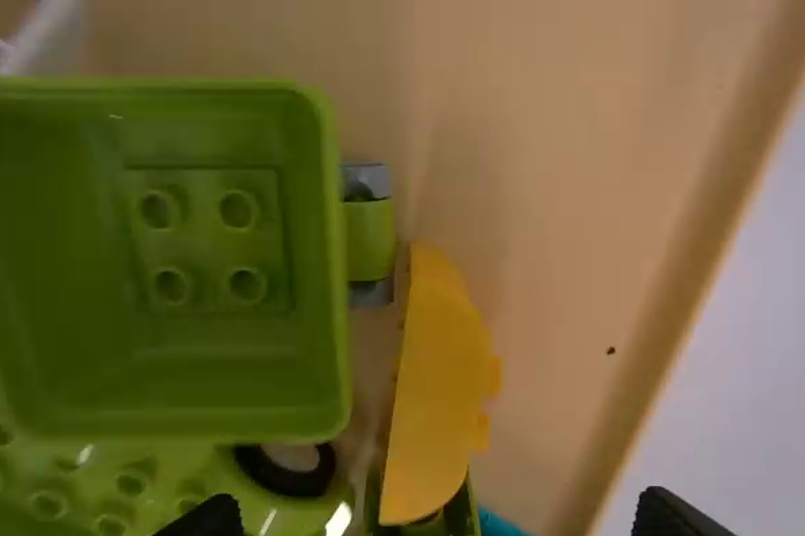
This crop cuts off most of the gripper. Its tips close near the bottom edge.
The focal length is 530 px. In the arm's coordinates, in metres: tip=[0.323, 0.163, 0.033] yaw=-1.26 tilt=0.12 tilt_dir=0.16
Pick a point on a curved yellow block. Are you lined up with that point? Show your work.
Curved yellow block: at (447, 370)
Where the gripper would land: (436, 433)
Error right in the image ~ 0.002 m
Error up in the image ~ 0.016 m
Image right, in the arm's axes = (cos(yaw), sin(yaw)) = (cos(-1.26), sin(-1.26)) = (0.306, -0.952)
Image up, in the arm's axes = (-sin(yaw), cos(yaw)) = (0.952, 0.306)
Move = error right * image right + error up * image up = 0.002 * (0.306, -0.952) + 0.016 * (0.952, 0.306) = (0.016, 0.003) m
Goal = tip + move = (0.323, 0.163) + (0.016, 0.003) = (0.339, 0.166) m
Length of the move = sqrt(0.016**2 + 0.003**2) = 0.016 m
Lined up (within 0.02 m)? 0.016 < 0.02, so yes
